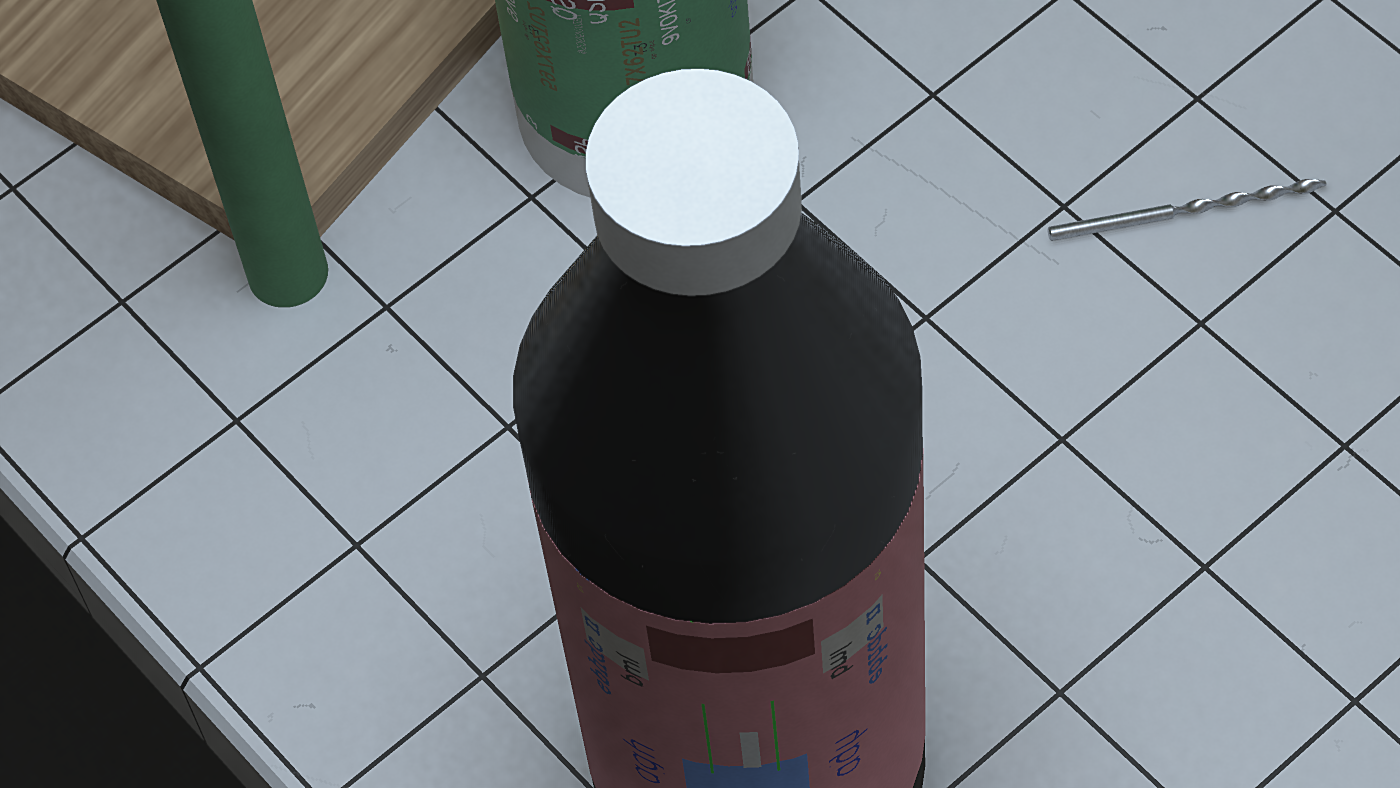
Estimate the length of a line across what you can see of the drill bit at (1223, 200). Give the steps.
Actual size ≈ 5.9 cm
Endpoints: (1048, 234), (1325, 182)
Size in the image = sqrt((1325 - 1048)^2 + (234 - 182)^2) = 282 px
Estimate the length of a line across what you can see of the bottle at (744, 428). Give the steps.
Actual size ≈ 6.3 cm
Endpoints: (517, 430), (922, 427)
Size in the image = sqrt((922 - 517)^2 + (430 - 427)^2) = 405 px
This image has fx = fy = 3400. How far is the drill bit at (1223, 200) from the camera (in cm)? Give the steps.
Depth = focal length * actual size / size in the image = 3400 * 5.9 / 282 = 71.1 cm
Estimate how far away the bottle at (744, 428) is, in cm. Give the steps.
Depth = focal length * actual size / size in the image = 3400 * 6.3 / 405 = 52.9 cm
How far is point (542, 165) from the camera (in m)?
0.725
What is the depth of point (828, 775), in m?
0.591
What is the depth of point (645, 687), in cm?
56.1
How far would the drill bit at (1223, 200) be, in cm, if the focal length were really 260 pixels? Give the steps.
Depth = focal length * actual size / size in the image = 260 * 5.9 / 282 = 5.4 cm
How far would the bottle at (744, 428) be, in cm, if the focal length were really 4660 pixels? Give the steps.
Depth = focal length * actual size / size in the image = 4660 * 6.3 / 405 = 72.5 cm
